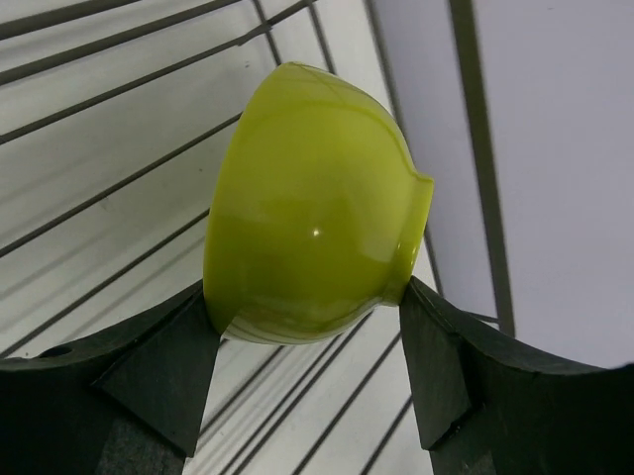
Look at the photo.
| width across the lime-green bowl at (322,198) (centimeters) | 6.5 |
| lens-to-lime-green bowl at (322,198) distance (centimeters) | 11.0 |
